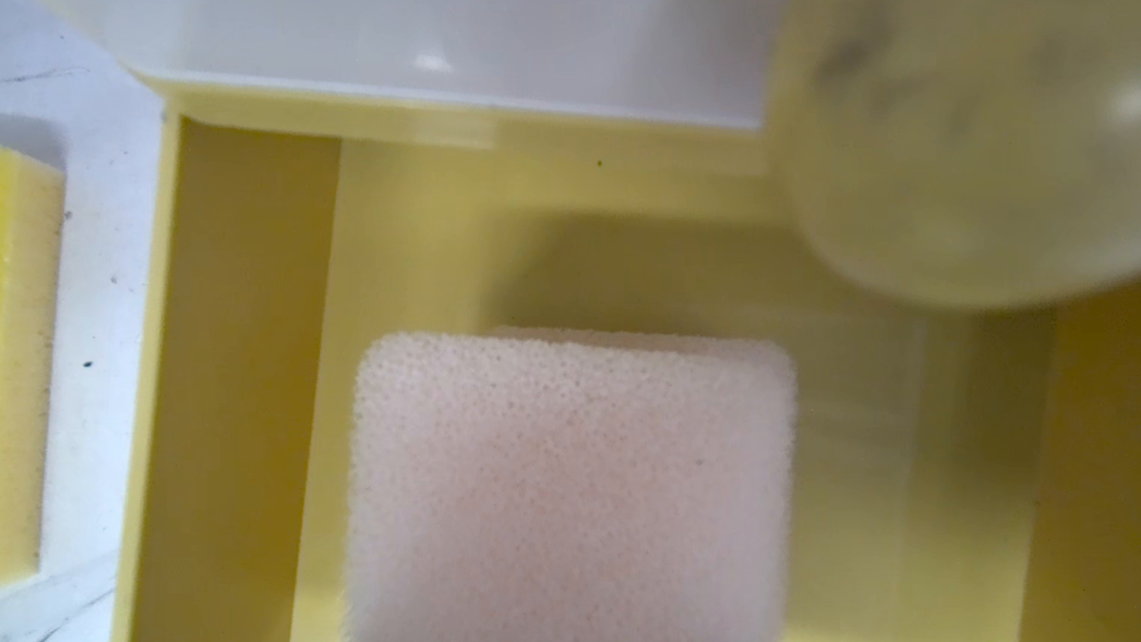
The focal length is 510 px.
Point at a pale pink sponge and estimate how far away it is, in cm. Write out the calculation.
Location: (573, 541)
Opposite edges: (347, 590), (782, 602)
Apparent span = √((782 - 347)² + (602 - 590)²) = 435 px
Actual span ≈ 7.0 cm
Depth = focal length × actual span / apparent span = 510 × 7.0 / 435 = 8.2 cm
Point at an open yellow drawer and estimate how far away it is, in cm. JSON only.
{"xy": [228, 425], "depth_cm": 10.4}
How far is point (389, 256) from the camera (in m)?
0.14
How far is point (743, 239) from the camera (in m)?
0.13
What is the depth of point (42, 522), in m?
0.15
